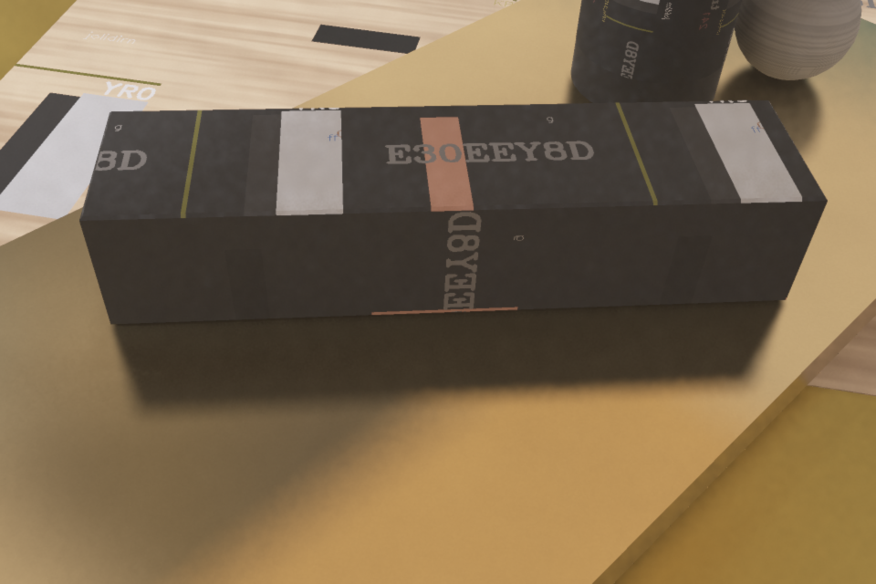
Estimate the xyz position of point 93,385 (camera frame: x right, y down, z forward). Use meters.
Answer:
(-0.087, 0.024, 0.237)

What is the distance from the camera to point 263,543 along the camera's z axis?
0.208 metres

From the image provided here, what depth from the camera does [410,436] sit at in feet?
0.754

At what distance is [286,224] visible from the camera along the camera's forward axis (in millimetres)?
232

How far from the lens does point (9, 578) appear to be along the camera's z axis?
0.200m

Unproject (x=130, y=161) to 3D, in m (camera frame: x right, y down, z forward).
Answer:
(-0.079, -0.033, 0.241)

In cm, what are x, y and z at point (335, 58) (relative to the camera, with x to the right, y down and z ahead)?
(-4.1, -9.4, 37.9)

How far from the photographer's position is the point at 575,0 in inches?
15.32

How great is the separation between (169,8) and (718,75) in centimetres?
22.9

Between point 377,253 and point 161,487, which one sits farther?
point 377,253

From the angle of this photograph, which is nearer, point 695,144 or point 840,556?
point 840,556

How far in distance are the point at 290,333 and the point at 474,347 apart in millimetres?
49

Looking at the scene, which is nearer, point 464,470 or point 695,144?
point 464,470

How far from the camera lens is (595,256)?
0.249 meters

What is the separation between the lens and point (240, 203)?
0.759 feet

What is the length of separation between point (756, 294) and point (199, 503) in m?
0.159

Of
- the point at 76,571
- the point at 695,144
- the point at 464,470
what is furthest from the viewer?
the point at 695,144

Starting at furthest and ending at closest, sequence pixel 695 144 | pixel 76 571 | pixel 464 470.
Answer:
pixel 695 144, pixel 464 470, pixel 76 571

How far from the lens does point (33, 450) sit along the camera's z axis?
0.732ft

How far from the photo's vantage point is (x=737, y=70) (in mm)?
355

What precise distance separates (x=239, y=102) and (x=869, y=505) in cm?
25.1

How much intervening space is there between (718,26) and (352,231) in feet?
0.502

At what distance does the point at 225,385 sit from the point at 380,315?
46mm
